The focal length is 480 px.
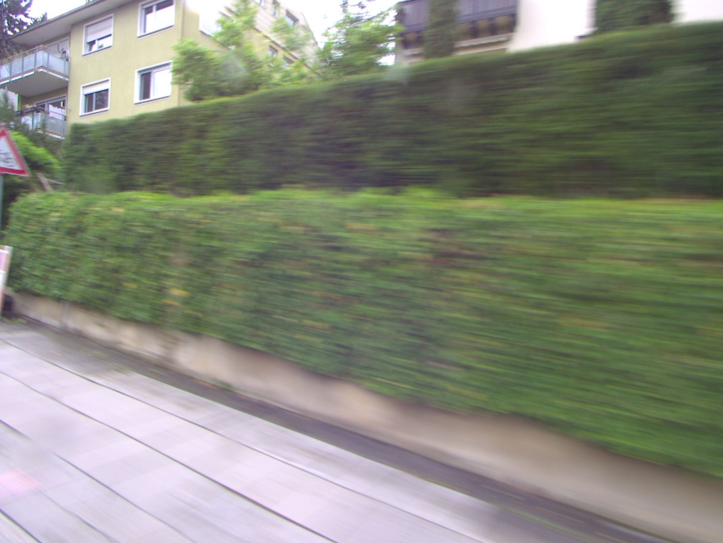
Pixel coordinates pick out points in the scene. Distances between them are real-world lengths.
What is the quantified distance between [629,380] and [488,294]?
1008 mm

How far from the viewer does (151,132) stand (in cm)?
705

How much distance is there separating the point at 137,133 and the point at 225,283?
3.76 metres

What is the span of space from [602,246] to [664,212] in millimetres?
391

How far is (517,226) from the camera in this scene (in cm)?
354

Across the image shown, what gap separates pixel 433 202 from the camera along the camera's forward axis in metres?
3.87

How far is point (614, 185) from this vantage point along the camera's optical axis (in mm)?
4147

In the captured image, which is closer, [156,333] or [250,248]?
[250,248]

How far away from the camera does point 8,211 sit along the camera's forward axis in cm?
865

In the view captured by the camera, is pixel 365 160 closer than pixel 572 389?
No

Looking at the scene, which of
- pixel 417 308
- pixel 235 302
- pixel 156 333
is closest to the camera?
pixel 417 308

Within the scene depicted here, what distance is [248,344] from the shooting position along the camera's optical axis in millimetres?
4705

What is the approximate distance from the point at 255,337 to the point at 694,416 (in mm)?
3431

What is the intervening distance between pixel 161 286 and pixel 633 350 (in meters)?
4.69

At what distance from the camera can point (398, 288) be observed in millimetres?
3876

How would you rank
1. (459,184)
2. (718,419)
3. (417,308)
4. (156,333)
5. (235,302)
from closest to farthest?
(718,419) → (417,308) → (459,184) → (235,302) → (156,333)

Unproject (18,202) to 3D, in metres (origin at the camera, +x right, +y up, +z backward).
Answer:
(-6.51, 1.26, -8.80)

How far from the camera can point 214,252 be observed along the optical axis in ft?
16.7

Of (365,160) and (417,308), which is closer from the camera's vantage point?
(417,308)

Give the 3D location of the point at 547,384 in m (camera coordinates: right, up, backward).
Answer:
(1.25, -0.73, -3.32)

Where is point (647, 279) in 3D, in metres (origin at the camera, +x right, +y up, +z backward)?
(1.76, -0.05, -3.11)

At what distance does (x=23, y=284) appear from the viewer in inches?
279

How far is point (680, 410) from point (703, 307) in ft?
1.97
